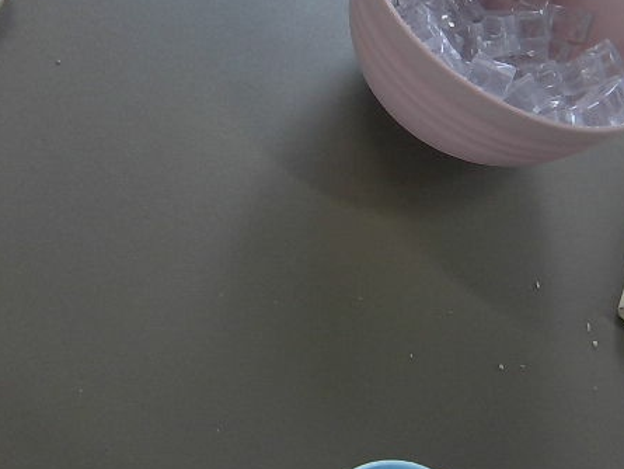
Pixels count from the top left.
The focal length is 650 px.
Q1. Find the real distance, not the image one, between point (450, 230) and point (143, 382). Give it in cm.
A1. 19.7

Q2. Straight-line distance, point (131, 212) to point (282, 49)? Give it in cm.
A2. 15.4

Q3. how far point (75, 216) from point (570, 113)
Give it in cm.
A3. 26.5

